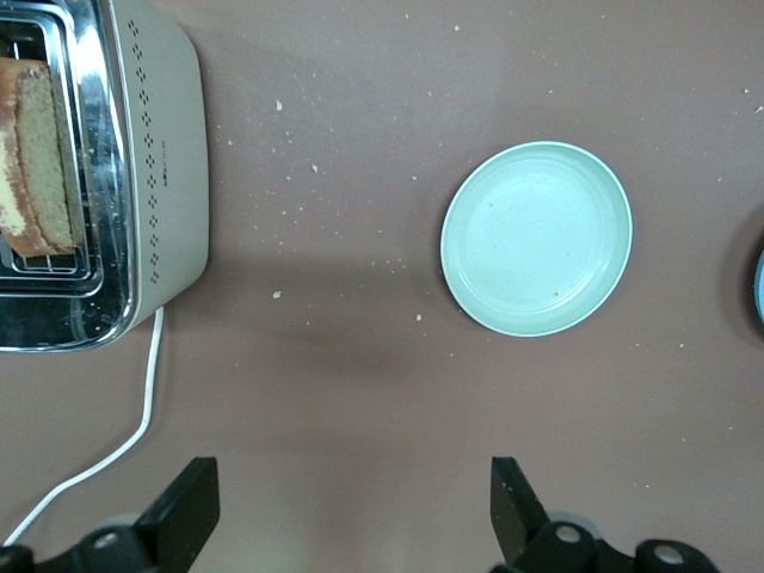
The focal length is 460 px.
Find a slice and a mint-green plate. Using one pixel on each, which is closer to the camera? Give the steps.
Slice: at (36, 227), depth ≈ 23.9 cm
Mint-green plate: at (537, 238), depth ≈ 48.4 cm
Depths: 23.9 < 48.4
Closer to the camera: slice
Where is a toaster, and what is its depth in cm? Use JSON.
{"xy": [123, 62], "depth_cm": 26.6}
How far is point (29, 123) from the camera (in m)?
0.237
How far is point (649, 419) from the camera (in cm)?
55.8
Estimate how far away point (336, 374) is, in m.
0.509
